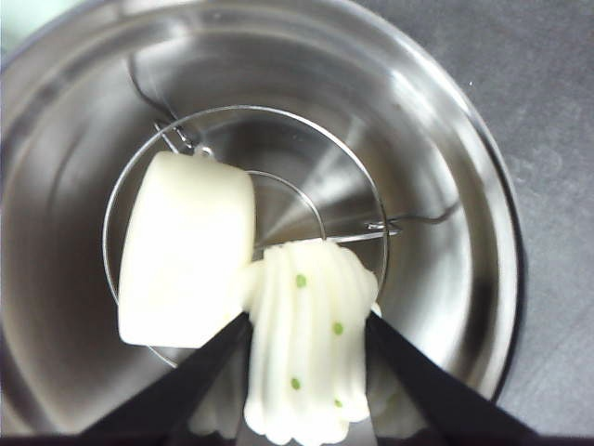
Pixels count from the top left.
Along the viewing direction, how far away is the ridged bun at (306, 343) in centimeters? Number only.
10.6
distance from the smooth cream-white bun at (186, 250) to the ridged bun at (306, 343) in centimeters? Number only.
5.4
Which is farther from the spot the photo was taken from, the smooth cream-white bun at (186, 250) or the spot at (41, 198)?
spot at (41, 198)
Going by depth from the camera, is the spot at (549, 275) the nearer one relative to the spot at (211, 325)? (Y/N)
N.
Compute the depth difference, the spot at (217, 136) minus the spot at (356, 264). Measure in centimeters. Number only.
9.3
From this vantage point, how far off is the spot at (509, 169) in centimeters? Number only.
23.8
